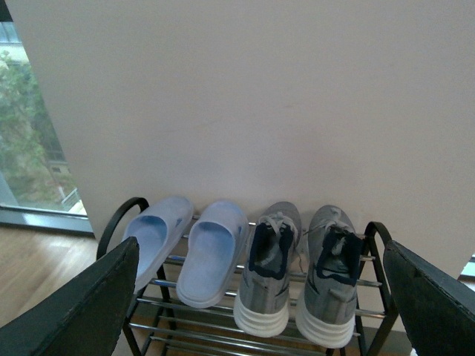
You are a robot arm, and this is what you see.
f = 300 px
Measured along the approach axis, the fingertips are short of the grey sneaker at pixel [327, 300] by 17.3 centimetres.
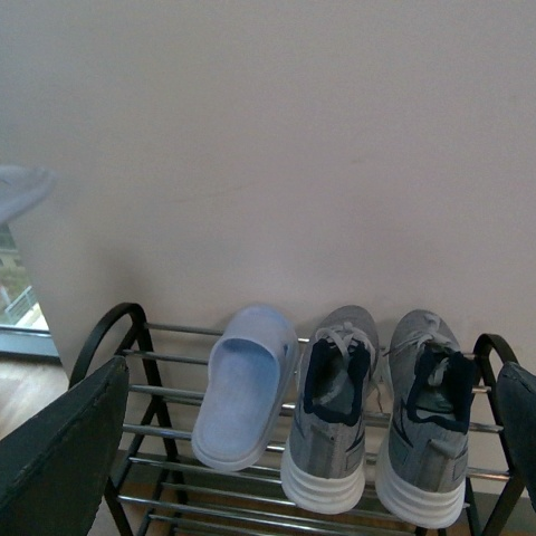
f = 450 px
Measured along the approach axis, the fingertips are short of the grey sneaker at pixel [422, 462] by 17.7 centimetres.
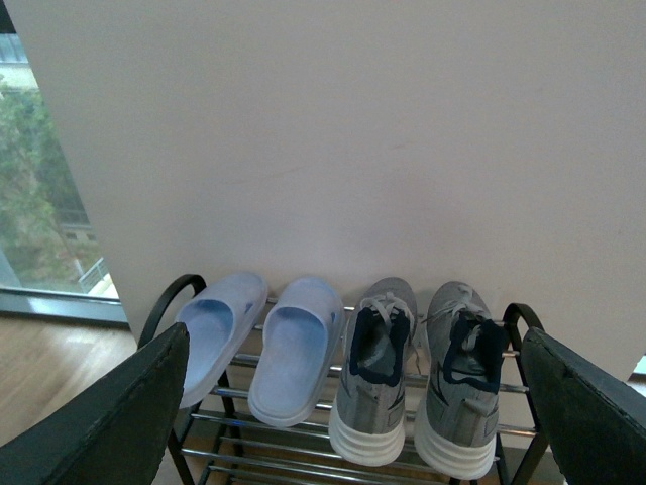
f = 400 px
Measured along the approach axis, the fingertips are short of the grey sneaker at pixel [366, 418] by 18.5 centimetres.
